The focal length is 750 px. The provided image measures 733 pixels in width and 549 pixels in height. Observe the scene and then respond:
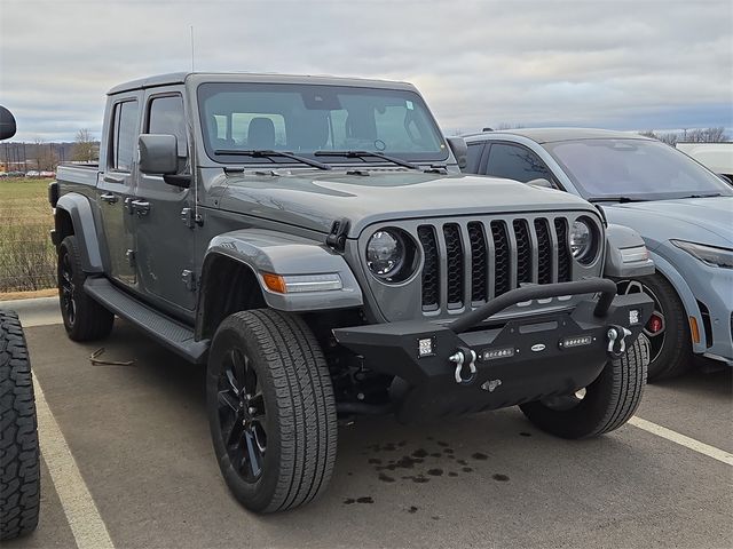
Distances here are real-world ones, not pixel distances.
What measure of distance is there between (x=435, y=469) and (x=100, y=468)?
5.65 ft

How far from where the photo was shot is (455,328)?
2.97 metres

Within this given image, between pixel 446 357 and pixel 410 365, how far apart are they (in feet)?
0.49

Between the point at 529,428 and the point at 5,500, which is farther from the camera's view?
the point at 529,428

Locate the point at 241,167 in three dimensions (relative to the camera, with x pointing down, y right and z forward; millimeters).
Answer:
(-600, -702, 4180)

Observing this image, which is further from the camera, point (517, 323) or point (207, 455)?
point (207, 455)

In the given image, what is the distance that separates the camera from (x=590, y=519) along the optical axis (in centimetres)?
331

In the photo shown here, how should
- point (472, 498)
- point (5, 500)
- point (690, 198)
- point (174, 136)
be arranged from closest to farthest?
point (5, 500) → point (472, 498) → point (174, 136) → point (690, 198)

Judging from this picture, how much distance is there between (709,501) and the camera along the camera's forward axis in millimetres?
3500

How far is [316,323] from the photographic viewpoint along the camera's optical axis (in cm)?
346

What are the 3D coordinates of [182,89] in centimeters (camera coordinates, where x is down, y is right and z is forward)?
(-110, -109, 445)

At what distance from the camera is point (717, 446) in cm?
415

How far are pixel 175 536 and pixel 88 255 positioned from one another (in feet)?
10.6

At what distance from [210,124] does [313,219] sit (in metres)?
1.33

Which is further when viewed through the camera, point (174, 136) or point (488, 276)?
point (174, 136)

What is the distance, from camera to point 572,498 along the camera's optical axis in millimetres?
3529

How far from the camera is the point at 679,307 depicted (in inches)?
197

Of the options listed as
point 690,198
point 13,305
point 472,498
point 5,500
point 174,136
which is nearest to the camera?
point 5,500

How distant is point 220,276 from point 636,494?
7.47 ft

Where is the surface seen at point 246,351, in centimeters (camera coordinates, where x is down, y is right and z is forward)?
(33, -52, 322)

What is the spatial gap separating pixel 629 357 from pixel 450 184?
1317mm

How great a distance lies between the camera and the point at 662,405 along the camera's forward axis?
4.82 m

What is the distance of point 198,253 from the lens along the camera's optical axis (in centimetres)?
420
